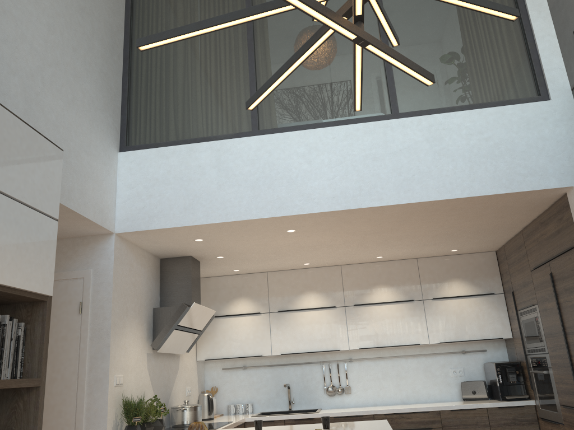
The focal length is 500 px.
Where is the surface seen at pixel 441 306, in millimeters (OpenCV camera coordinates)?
(1688, 1002, 5433)

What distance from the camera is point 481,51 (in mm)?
4021

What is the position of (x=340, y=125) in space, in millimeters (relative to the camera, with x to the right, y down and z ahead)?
(427, -717, 3964)

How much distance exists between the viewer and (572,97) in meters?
3.75

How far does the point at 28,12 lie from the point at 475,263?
478 centimetres

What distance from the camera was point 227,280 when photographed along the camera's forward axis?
5.84 metres

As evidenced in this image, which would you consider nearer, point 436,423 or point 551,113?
point 551,113

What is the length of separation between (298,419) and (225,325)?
1328mm

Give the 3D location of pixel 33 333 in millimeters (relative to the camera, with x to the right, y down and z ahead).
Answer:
(-1213, 567, 2378)

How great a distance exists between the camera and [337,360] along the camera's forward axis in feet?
18.6

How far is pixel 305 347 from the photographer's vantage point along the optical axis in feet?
18.0

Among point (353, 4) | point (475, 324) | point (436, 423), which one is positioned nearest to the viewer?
point (353, 4)

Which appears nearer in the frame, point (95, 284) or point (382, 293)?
point (95, 284)

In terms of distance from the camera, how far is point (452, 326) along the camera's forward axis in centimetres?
536

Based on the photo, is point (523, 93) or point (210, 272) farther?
point (210, 272)

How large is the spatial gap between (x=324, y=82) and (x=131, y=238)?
6.74 ft

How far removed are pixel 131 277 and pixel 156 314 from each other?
54 centimetres

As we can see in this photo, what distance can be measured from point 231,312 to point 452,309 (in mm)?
2453

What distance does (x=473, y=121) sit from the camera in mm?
3804

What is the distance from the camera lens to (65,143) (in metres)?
3.34

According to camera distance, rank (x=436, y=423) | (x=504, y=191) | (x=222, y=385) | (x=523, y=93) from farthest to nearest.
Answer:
(x=222, y=385), (x=436, y=423), (x=523, y=93), (x=504, y=191)

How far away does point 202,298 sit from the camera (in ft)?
19.1

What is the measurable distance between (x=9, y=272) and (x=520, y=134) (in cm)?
345
